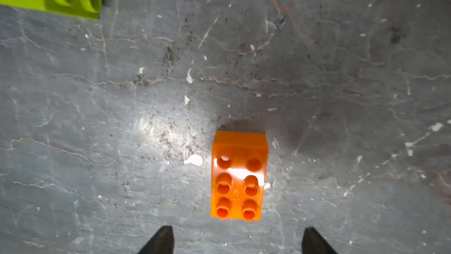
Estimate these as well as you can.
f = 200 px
aligned with the orange brick seen at x=240, y=150 within 0.044 metres?

Yes.

What forward advance puts the fingertips level with the orange brick seen at x=240, y=150?

0.027 metres.

